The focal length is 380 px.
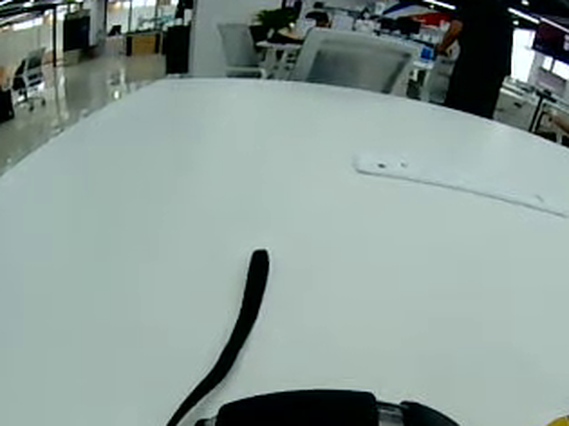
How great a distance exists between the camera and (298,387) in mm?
172

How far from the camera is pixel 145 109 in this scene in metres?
0.636

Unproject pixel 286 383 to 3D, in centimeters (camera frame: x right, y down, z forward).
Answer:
(-0.1, 8.2, 17.3)

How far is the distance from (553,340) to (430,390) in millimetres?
119

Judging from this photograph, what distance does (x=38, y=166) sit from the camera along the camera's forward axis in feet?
1.371

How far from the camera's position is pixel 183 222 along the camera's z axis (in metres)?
0.301

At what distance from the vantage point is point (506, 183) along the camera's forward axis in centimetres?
47.6

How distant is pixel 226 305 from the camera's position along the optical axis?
220 millimetres

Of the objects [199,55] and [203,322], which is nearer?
[203,322]

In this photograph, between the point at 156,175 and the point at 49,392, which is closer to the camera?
the point at 49,392

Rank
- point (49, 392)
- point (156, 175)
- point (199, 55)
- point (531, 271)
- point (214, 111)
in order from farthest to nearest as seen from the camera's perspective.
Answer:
1. point (199, 55)
2. point (214, 111)
3. point (156, 175)
4. point (531, 271)
5. point (49, 392)

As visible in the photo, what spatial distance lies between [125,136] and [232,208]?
0.273m

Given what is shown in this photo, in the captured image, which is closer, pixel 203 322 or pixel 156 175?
pixel 203 322

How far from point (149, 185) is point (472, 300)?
0.304 m

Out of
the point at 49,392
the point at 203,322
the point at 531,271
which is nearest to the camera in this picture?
the point at 49,392

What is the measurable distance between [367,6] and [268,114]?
6.189 m

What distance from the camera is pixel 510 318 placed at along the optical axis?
226 millimetres

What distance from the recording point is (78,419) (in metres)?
0.145

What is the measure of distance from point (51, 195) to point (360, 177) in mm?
325

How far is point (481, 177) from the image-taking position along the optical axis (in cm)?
47.3

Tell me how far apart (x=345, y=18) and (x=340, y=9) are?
0.633ft

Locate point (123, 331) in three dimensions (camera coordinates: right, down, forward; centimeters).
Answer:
(-9.3, 6.1, 19.7)

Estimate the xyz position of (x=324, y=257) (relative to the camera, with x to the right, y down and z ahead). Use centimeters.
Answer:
(2.8, 3.2, 27.1)
